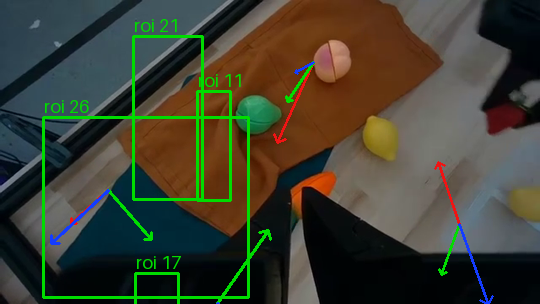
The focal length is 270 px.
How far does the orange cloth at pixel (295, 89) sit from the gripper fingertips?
Roughly 30.5 cm.

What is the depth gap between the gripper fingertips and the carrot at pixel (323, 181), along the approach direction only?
Roughly 20.8 cm.

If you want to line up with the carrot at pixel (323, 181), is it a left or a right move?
Right.

